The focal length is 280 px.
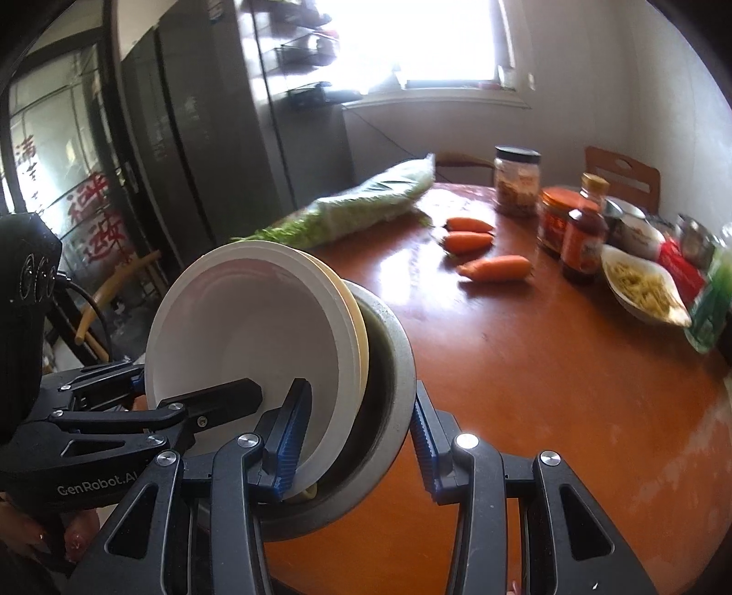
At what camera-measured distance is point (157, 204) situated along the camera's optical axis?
47.65 inches

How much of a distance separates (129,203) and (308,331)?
5.596 ft

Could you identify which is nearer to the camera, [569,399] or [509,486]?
[509,486]

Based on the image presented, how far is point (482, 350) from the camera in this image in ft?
0.877

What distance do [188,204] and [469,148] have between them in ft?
4.500

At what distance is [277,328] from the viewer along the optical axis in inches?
5.32

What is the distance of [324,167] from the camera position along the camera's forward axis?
1.159 m

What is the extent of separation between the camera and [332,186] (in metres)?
1.249

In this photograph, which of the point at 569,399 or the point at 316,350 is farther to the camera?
the point at 569,399

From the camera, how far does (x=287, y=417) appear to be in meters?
0.087

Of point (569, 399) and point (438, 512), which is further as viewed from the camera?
point (569, 399)

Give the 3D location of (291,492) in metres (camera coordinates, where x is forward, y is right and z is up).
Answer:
(0.078, -0.025, -0.067)

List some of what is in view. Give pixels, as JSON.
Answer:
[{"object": "black cable", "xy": [91, 302]}]

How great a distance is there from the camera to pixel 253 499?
2.35 inches

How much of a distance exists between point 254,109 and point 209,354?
0.912m

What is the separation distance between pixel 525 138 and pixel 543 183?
0.237 m

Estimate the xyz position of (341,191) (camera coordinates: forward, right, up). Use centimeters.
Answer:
(133.0, -11.9, 52.7)

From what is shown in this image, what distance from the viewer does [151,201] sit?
1.210 meters
